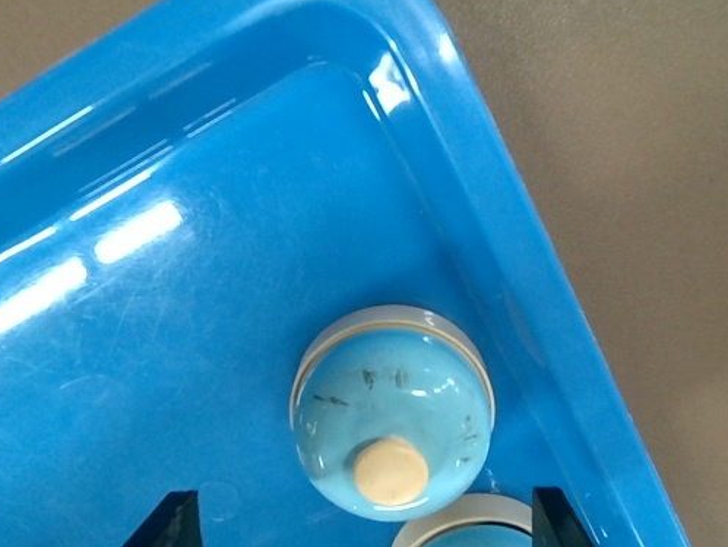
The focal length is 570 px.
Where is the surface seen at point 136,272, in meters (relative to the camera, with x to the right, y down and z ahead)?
(-0.071, 0.000, 0.181)

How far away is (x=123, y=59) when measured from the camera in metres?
0.133

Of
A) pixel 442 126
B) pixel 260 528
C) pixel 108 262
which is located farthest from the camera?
pixel 260 528

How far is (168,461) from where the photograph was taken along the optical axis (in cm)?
19.8

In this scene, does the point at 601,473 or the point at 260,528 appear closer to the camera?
the point at 601,473

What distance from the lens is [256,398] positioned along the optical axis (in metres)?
0.190

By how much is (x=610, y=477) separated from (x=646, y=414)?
0.040 m

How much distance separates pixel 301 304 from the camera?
0.595 ft

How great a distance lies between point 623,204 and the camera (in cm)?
17.0

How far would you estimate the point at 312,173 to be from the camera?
17.0cm

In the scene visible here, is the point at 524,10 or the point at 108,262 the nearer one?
the point at 524,10

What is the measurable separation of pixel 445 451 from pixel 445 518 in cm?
5.0

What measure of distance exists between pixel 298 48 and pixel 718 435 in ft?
0.609

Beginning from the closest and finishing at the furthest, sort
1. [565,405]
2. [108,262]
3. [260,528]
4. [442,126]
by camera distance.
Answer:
[442,126]
[565,405]
[108,262]
[260,528]

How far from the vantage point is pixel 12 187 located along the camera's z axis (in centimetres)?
15.1

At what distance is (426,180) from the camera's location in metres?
0.164

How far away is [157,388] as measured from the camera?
191mm

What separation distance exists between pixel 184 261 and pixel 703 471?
19.2 centimetres

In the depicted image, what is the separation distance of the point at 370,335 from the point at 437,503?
52 mm

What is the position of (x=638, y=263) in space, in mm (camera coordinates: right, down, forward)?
(87, -3, 174)

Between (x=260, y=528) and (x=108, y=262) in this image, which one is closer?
(x=108, y=262)

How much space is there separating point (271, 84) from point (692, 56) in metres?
0.121

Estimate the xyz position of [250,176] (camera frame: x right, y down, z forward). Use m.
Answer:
(-0.033, -0.029, 0.172)
